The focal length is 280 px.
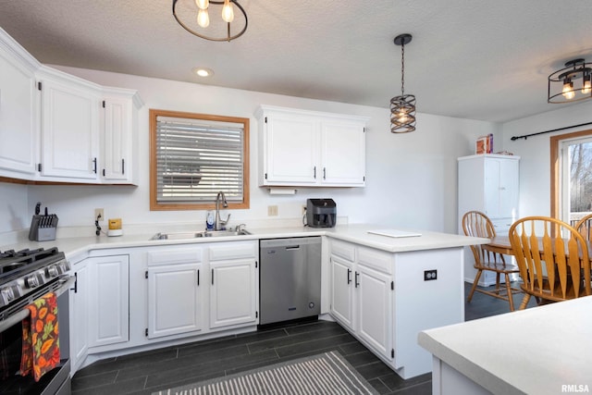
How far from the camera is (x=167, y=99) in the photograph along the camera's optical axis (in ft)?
9.24

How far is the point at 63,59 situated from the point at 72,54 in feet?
0.58

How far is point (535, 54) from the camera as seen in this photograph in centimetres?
234

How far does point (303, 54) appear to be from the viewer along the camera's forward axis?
235 centimetres

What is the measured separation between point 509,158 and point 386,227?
229 cm

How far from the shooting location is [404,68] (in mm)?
2609

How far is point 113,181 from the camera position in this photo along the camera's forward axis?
238cm

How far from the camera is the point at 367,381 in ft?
6.07

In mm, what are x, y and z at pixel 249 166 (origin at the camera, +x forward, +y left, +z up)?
(3086, 523, 342)

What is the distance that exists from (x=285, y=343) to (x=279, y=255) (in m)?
0.74

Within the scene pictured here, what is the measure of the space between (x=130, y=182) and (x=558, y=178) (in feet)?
17.2

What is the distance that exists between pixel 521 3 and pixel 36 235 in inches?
150

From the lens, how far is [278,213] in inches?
126

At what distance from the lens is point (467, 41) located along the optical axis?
7.05 feet

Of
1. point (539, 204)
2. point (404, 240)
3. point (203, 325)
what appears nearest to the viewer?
point (404, 240)

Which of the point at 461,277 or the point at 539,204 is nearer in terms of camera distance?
the point at 461,277

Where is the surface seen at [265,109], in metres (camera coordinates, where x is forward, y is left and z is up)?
(2.82, 0.31, 0.90)

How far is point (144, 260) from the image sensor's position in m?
2.19

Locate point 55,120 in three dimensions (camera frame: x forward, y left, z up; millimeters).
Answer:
(2039, 1775, 568)

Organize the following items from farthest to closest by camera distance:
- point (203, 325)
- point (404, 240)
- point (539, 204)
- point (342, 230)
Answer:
1. point (539, 204)
2. point (342, 230)
3. point (203, 325)
4. point (404, 240)

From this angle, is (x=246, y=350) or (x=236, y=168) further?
(x=236, y=168)

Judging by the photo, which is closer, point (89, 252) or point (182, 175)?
point (89, 252)

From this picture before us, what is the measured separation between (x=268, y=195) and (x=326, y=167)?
2.37 ft
